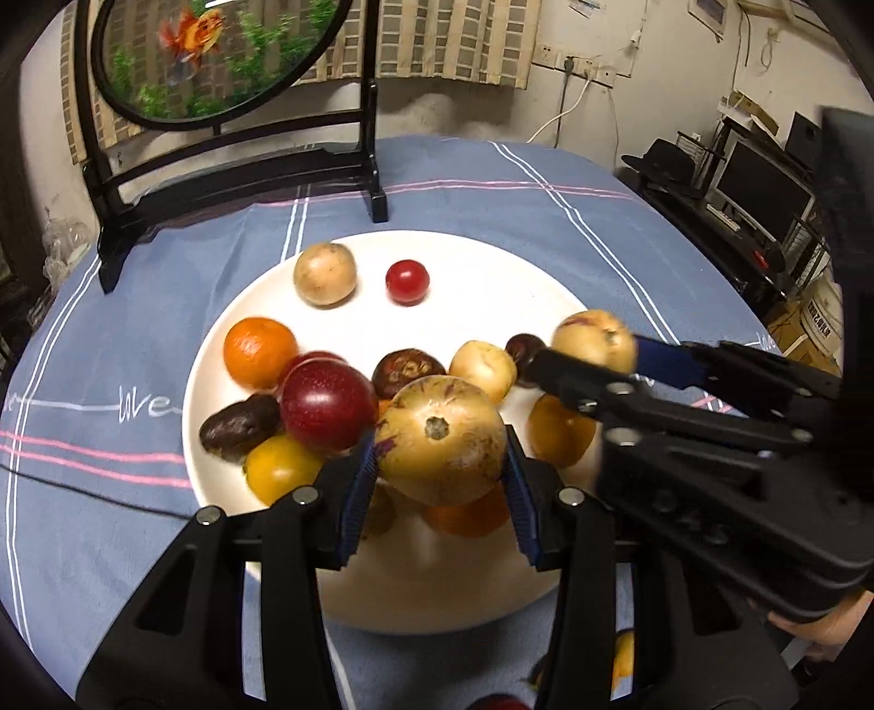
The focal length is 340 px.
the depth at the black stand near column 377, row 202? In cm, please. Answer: It's roughly 32.2cm from the lens.
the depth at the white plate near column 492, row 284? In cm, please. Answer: It's roughly 24.5cm from the lens.
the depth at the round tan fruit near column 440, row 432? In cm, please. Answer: It's roughly 9.9cm from the lens.
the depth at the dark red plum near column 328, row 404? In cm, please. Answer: It's roughly 11.7cm from the lens.
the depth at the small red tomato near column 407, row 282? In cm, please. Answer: It's roughly 22.4cm from the lens.
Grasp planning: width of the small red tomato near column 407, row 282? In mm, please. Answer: Maybe 30mm.
